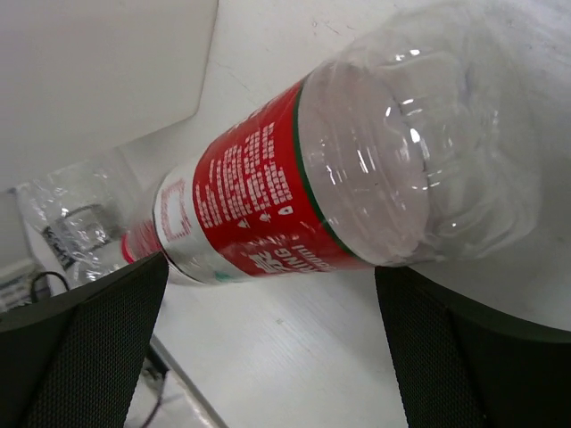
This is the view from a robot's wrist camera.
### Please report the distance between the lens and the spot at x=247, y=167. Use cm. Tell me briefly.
The spot at x=247, y=167 is at a depth of 9.7 centimeters.

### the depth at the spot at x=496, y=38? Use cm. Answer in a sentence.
Relative to the camera, the spot at x=496, y=38 sits at a depth of 9.9 centimeters.

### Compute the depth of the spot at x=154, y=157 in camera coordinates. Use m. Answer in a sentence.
The spot at x=154, y=157 lies at roughly 0.245 meters from the camera.

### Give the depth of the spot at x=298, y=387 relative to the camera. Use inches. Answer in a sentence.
The range from the camera to the spot at x=298, y=387 is 9.4 inches.

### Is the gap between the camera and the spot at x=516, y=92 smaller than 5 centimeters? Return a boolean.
False

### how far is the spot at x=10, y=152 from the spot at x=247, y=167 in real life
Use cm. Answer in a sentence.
The distance from the spot at x=247, y=167 to the spot at x=10, y=152 is 9.6 centimeters.

